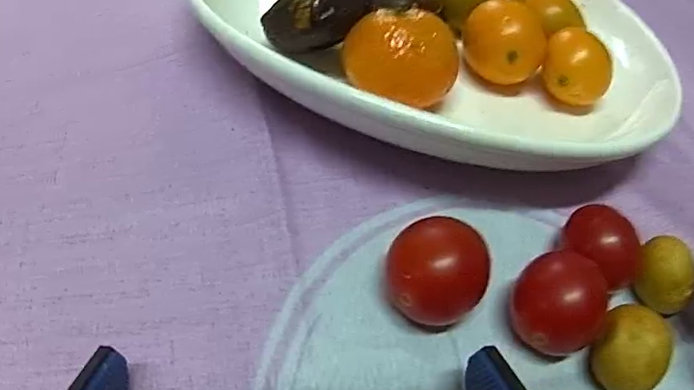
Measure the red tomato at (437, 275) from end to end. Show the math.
True span ≈ 3.0 cm
Opposite edges: (437, 216), (437, 327)
Apparent span = 327 − 216 = 111 px
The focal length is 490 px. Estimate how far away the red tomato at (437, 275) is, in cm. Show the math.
Depth = focal length × true span / apparent span = 490 × 3.0 / 111 = 13.2 cm
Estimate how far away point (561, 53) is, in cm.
17.8
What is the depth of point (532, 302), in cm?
12.4
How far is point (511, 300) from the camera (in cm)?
13.2
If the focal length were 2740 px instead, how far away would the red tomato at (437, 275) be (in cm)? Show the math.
Depth = focal length × true span / apparent span = 2740 × 3.0 / 111 = 74.1 cm
